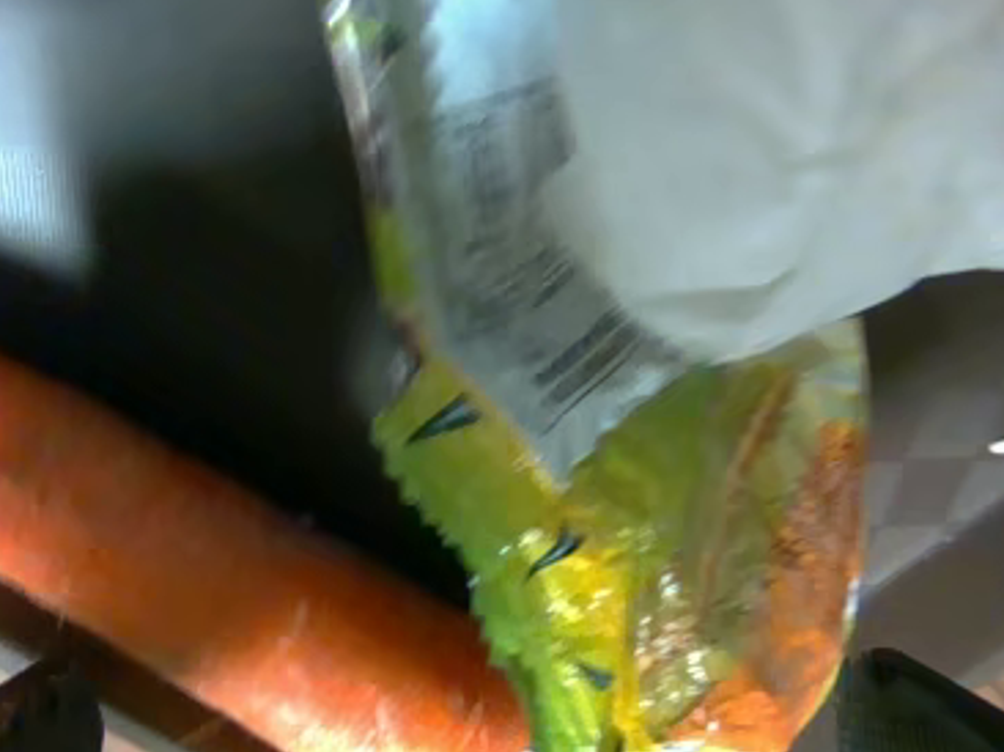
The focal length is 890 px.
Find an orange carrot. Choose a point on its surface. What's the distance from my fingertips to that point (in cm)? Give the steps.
Where the fingertips would meet: pixel (462, 702), depth: about 9.5 cm
Orange carrot: pixel (94, 520), depth: about 8.8 cm
Forward = object depth - fingertip depth = 8.8 - 9.5 = -0.7 cm
Right of the fingertips: about -3.6 cm
Down from the fingertips: about -2.1 cm
Straight-line distance = sqrt(forward^2 + right^2 + down^2) = sqrt((-0.7)^2 + (-3.6)^2 + (-2.1)^2) = 4.2 cm
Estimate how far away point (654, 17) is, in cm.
7.1
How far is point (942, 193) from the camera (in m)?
0.080
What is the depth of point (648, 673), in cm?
9.3
